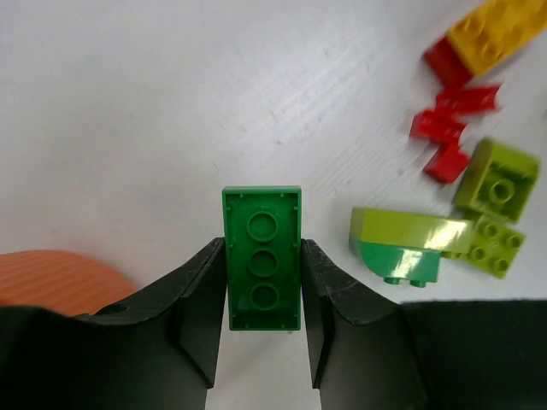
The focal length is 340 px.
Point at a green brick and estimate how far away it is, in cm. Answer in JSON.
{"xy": [261, 213], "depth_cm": 14.3}
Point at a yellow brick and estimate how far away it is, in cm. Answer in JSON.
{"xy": [500, 26], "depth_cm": 17.6}
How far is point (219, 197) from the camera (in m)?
0.223
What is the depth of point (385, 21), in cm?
21.4
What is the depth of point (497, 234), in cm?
20.0
